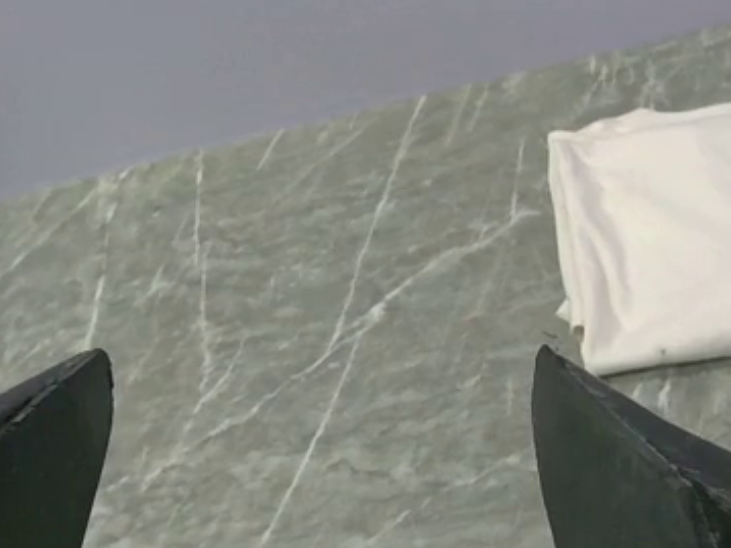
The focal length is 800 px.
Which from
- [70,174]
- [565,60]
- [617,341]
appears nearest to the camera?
[617,341]

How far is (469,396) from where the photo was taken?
540 millimetres

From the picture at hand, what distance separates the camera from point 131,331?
0.686 metres

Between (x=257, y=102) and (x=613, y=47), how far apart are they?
1.148 ft

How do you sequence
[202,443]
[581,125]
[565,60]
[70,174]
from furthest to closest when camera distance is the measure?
[70,174] → [565,60] → [581,125] → [202,443]

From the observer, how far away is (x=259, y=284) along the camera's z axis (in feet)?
2.220

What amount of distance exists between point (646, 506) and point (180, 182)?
767mm

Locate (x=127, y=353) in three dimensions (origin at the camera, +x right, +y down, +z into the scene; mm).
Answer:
(-201, 67, 668)

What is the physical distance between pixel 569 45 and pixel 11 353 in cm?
58.8

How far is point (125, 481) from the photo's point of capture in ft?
1.895

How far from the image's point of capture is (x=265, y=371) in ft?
1.996

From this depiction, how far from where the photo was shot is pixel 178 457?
1.896 feet

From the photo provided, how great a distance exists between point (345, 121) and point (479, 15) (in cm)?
16.5

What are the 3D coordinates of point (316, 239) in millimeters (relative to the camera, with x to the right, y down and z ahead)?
(-43, -30, 694)

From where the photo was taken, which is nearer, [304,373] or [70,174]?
[304,373]

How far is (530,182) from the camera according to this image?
2.165 feet

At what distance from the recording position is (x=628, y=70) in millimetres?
720

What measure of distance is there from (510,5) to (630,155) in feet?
0.659

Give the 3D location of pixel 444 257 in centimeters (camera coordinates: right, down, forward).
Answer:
(6.2, -1.3, 63.2)

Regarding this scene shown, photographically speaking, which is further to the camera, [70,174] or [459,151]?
[70,174]

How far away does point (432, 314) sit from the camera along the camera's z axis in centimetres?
59.6

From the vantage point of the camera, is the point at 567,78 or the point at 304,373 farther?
the point at 567,78

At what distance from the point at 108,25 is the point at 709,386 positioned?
0.609 metres
